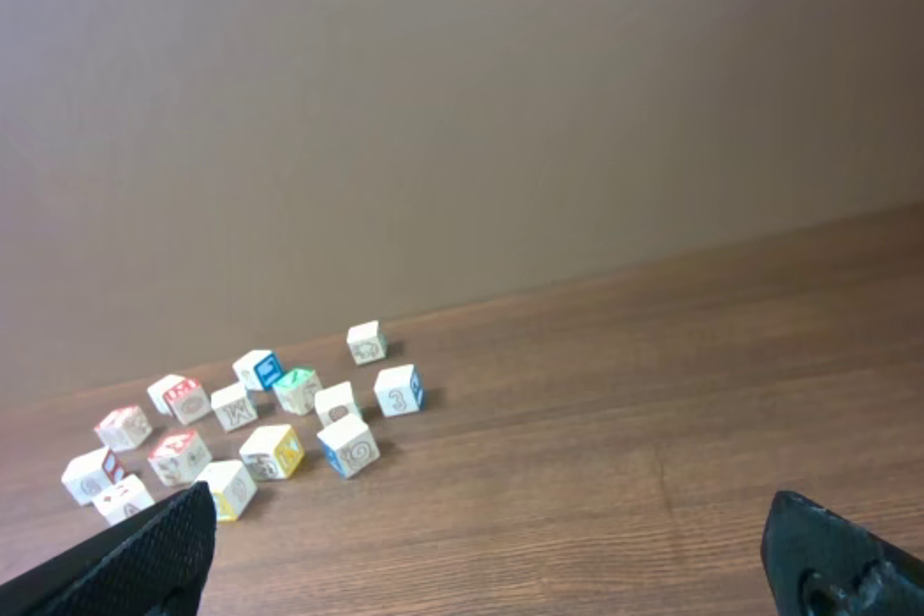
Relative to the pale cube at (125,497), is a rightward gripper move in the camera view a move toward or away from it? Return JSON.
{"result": "away from"}
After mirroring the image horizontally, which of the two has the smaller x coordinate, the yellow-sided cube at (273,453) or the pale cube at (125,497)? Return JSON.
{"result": "the yellow-sided cube"}
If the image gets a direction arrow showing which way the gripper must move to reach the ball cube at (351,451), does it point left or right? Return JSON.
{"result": "left"}
